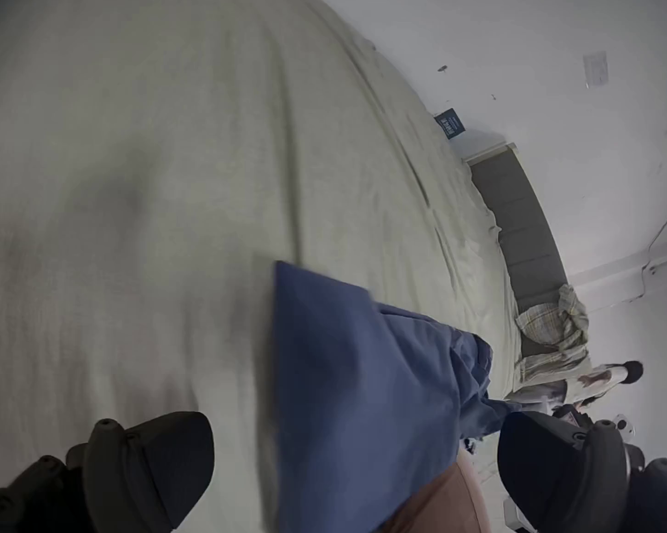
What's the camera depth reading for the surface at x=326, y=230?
~19.6 cm

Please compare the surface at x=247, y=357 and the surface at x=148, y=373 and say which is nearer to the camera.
the surface at x=148, y=373

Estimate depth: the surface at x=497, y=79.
~83.0 cm

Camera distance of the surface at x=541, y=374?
~72.4 cm

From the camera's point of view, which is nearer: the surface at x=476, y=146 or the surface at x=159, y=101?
the surface at x=159, y=101

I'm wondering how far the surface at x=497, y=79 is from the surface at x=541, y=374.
~127.4 cm

